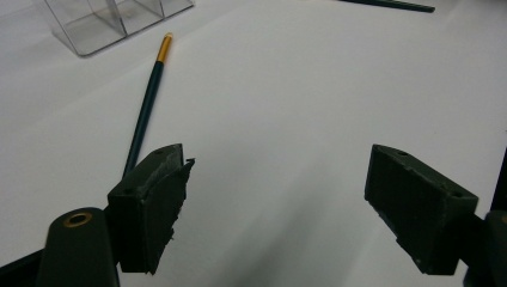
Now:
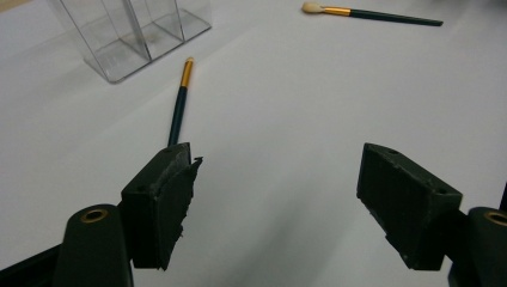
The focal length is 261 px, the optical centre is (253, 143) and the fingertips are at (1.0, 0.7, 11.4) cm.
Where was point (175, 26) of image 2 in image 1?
[154, 3]
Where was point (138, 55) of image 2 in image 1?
[112, 30]
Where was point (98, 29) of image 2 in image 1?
[70, 3]
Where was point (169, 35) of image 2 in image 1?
[148, 11]
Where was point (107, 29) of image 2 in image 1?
[80, 3]
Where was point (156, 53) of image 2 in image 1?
[132, 28]
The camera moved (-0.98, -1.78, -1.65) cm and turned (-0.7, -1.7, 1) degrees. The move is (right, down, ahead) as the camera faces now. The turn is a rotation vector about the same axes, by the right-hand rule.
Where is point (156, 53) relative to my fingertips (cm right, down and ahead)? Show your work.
Match in image 1: (132, 28)
Lens distortion: small
Corrected for the turn = (132, 28) rotated by (0.7, 1.7, -1) degrees = (139, 28)
Parallax in y = 28 - 53 = -25 px
Pixels from centre = 28 - 143 = -115 px
Depth = (focal length * move down - pixels from centre * move ahead) / parallax = (261 * (-1.78) - (-115) * (-1.65)) / (-25) = (-464.58 - 189.75) / (-25) = -654.33 / (-25) = 26.2 cm
Right of the camera ≈ -9.9 cm
Down from the camera ≈ -9.2 cm
Offset = (right, down, depth) - fingertips = (-9.9, -9.2, 26.2) - (1.0, 0.7, 11.4) = (-10.9, -9.9, 14.8) cm
Between the fingers? no
